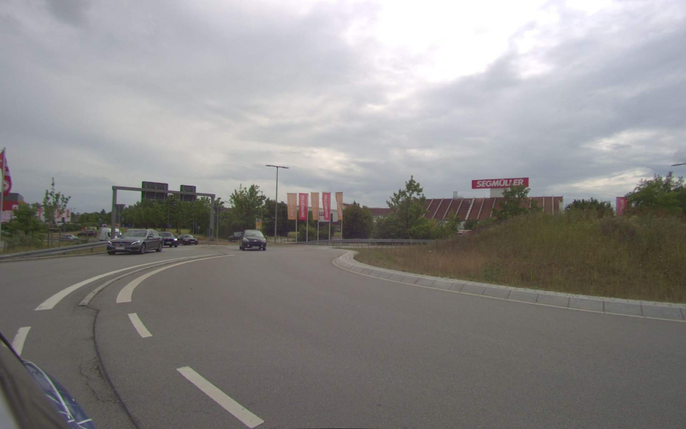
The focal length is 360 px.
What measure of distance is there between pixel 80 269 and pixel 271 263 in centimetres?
715

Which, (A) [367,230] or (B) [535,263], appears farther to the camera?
(A) [367,230]

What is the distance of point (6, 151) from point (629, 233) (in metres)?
35.5

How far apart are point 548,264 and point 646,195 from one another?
183 ft

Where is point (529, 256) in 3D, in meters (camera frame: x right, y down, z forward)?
(7.02, 1.52, 13.06)

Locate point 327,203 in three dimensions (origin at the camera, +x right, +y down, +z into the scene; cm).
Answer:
(-147, -140, 5337)

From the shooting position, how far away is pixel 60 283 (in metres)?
9.45

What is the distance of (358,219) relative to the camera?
78.6 m

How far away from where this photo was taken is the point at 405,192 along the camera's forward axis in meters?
49.2

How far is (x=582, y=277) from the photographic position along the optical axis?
413 inches

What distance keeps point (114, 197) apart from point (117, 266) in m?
32.6

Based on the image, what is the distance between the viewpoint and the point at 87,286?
8.87 meters

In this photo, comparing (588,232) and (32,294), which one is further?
(588,232)

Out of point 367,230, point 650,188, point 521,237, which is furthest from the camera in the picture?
point 367,230

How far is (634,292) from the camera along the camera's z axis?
8.21 meters

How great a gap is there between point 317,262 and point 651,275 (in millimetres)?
11545

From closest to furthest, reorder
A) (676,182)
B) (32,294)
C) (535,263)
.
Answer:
(32,294)
(535,263)
(676,182)

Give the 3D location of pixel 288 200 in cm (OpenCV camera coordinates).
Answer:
(-769, -193, 5615)

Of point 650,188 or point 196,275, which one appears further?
point 650,188

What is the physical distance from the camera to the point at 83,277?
10.7 m

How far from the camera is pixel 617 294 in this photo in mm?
8957

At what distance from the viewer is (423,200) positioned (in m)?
50.5

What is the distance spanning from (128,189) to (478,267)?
42.7m
